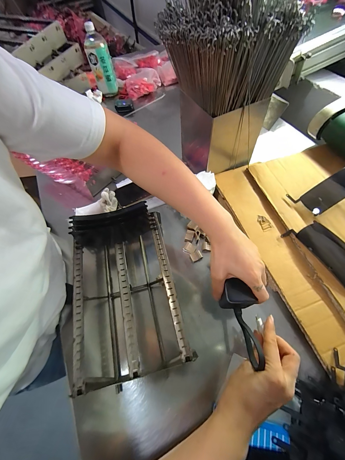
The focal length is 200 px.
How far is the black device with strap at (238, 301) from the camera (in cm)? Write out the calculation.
Edge pixels: (224, 284), (265, 362)
True span ≈ 14.3 cm
Apparent span = √((265 - 224)² + (362 - 284)²) = 88 px
Depth = focal length × true span / apparent span = 200 × 14.3 / 88 = 32.5 cm
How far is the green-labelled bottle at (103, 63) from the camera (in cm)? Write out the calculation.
Edge pixels: (87, 20), (109, 97)
True span ≈ 31.6 cm
Apparent span = √((109 - 87)² + (97 - 20)²) = 80 px
Depth = focal length × true span / apparent span = 200 × 31.6 / 80 = 79.0 cm
